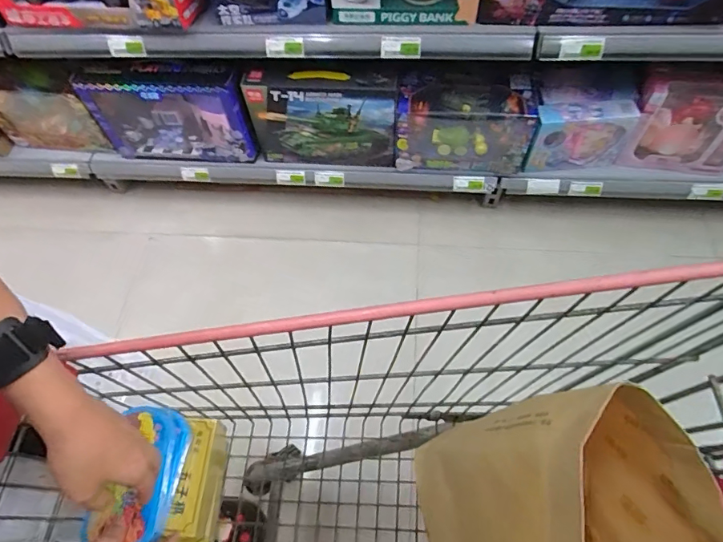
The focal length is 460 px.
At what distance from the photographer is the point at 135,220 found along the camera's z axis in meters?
1.401

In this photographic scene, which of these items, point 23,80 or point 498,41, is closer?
point 498,41

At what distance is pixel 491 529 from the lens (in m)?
0.406

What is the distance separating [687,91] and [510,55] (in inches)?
17.88

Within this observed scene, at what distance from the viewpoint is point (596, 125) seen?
107.2 centimetres

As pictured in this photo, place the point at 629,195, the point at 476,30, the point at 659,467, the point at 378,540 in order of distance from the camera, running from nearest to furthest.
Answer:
the point at 659,467, the point at 378,540, the point at 476,30, the point at 629,195

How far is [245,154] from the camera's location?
1.235 m

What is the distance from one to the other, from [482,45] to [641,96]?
40.5 centimetres

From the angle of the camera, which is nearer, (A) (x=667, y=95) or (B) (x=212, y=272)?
(A) (x=667, y=95)

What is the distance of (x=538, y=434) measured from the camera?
0.337m

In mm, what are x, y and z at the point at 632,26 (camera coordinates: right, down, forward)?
(517, -467, 871)

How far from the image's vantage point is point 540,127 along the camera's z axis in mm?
1051

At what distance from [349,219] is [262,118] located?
37.7 centimetres

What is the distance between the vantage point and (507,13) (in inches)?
35.27

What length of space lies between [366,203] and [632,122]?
0.702 m

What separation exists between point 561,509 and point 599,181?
107.0 centimetres

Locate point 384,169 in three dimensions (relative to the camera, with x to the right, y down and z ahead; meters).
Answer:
(0.062, -0.274, 1.235)

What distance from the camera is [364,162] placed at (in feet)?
4.050

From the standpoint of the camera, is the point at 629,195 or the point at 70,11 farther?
the point at 629,195

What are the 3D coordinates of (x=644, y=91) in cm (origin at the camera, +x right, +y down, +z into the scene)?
(63.2, -40.1, 102.0)

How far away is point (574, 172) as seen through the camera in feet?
3.949

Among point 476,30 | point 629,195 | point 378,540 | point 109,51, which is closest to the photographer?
point 378,540

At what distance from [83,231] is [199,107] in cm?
56.2
